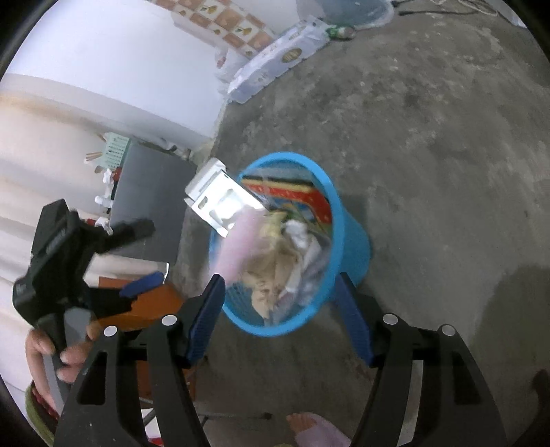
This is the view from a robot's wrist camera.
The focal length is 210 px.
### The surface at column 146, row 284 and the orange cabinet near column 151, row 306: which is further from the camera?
The orange cabinet near column 151, row 306 lies farther out.

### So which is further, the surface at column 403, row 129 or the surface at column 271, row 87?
Farther: the surface at column 271, row 87

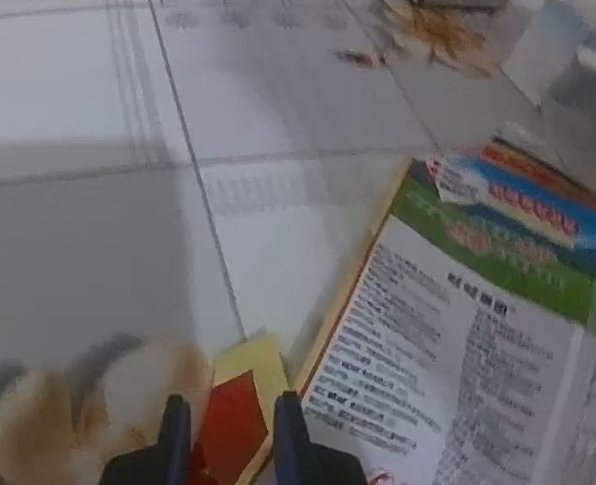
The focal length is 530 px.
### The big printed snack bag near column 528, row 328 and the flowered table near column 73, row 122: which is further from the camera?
The flowered table lies farther out.

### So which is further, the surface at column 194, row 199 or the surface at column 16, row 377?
Farther: the surface at column 194, row 199

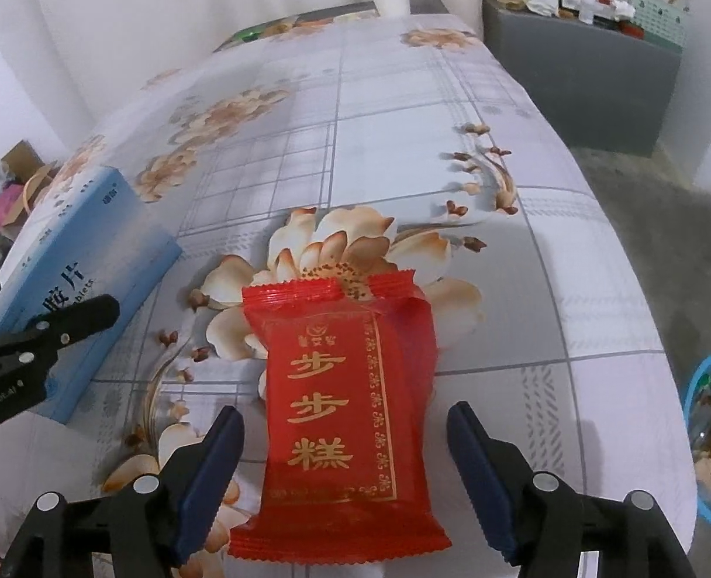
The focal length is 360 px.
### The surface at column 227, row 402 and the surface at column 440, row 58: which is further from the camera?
The surface at column 440, row 58 lies farther out.

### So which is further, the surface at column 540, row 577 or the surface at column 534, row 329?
Farther: the surface at column 534, row 329

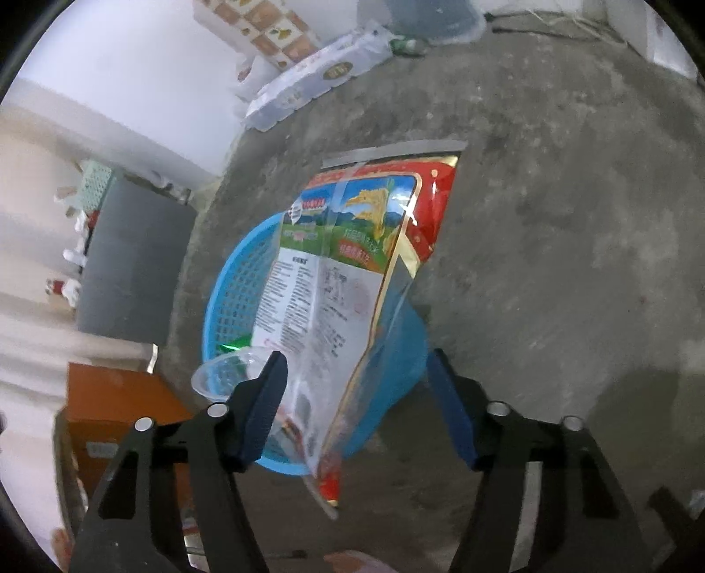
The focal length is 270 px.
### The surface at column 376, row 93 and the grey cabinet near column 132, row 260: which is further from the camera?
The grey cabinet near column 132, row 260 lies farther out.

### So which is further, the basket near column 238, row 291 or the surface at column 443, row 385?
Farther: the basket near column 238, row 291

